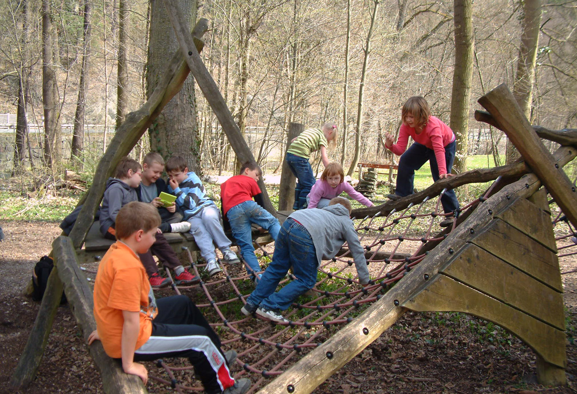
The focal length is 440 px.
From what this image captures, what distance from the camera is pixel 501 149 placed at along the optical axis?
19.8 meters

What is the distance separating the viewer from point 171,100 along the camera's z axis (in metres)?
5.09

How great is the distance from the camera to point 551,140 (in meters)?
3.30

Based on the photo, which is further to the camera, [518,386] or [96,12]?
[96,12]

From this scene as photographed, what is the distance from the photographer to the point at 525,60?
9344 mm

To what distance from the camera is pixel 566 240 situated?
22.9 ft

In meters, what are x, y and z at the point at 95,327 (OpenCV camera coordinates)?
(-0.98, 0.67, 2.24)

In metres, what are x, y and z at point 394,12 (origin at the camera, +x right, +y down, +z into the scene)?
(4.43, -7.67, 18.23)

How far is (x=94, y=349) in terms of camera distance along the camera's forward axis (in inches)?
80.2

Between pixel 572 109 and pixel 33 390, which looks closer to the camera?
pixel 33 390

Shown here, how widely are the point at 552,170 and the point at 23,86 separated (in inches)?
464

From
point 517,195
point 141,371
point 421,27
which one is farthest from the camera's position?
point 421,27

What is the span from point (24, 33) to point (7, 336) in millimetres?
9094

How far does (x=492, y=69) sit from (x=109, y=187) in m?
11.9

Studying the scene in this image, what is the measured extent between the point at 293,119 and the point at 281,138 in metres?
0.66

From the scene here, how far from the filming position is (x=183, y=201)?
4113 millimetres

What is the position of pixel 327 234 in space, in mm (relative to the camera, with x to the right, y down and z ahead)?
(275, 265, 3086)

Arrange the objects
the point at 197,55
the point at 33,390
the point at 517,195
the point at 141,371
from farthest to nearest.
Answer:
the point at 197,55 → the point at 33,390 → the point at 517,195 → the point at 141,371

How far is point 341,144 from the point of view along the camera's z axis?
15.4m

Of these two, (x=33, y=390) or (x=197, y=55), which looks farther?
(x=197, y=55)

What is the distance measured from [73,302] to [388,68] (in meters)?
14.6

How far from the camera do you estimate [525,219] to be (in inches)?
108

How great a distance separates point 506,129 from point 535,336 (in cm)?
131
